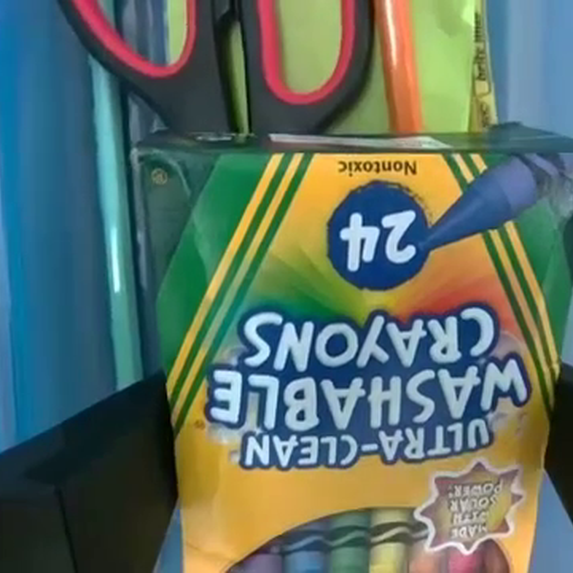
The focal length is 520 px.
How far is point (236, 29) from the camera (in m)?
0.123
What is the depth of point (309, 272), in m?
0.078
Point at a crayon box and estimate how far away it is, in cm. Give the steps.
Location: (358, 268)
Edge pixels: (158, 348), (561, 348)
Size in the image = 561 - 158 = 403 px
Physical size: about 6.7 cm
Depth = focal length * physical size / size in the image = 520 * 6.7 / 403 = 8.6 cm
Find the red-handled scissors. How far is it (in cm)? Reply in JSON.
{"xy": [185, 89], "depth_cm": 12.4}
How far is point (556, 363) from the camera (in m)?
0.089
